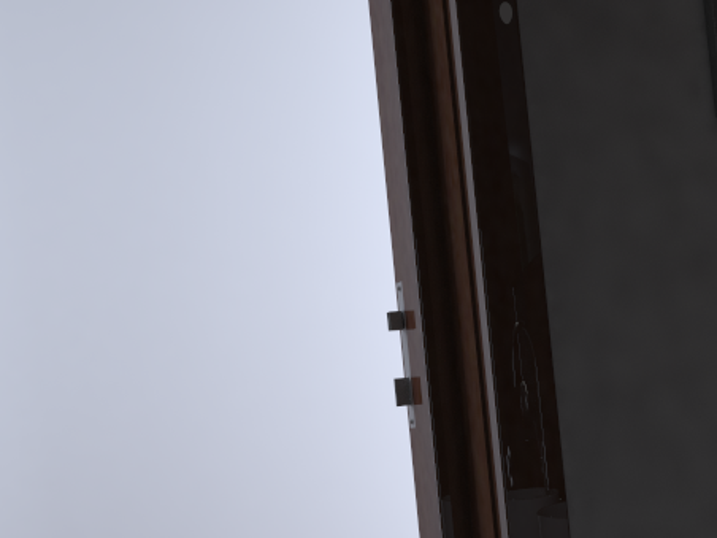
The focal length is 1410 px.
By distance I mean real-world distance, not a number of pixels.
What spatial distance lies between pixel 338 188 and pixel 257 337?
0.35m

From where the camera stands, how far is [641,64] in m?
1.29

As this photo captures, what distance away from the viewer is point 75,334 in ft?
8.78

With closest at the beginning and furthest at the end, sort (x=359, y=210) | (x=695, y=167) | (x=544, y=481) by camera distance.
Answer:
(x=544, y=481)
(x=695, y=167)
(x=359, y=210)

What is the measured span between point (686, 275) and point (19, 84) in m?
1.75

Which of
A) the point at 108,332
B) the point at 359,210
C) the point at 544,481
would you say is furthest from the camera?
the point at 359,210

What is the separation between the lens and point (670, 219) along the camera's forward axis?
1.28m

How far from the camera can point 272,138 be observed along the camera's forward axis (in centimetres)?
284

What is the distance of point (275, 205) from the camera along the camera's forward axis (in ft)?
9.27

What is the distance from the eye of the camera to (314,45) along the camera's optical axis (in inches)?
114

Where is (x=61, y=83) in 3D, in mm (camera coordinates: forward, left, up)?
(2739, 547, 342)

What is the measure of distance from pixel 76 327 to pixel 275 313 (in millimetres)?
373

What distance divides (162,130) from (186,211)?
0.16 m

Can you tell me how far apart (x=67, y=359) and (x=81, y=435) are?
0.14 m

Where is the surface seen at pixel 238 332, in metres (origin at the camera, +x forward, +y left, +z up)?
(2.77, 0.23, -0.12)

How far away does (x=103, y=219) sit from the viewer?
2.72 metres

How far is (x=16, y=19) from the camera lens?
8.97 ft

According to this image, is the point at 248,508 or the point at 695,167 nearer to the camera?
the point at 695,167

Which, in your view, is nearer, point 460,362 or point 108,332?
point 460,362

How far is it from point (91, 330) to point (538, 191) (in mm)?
1597

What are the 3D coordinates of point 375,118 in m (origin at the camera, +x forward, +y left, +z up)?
(2.91, -0.04, 0.31)

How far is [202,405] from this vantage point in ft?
8.94

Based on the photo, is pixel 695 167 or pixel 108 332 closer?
pixel 695 167
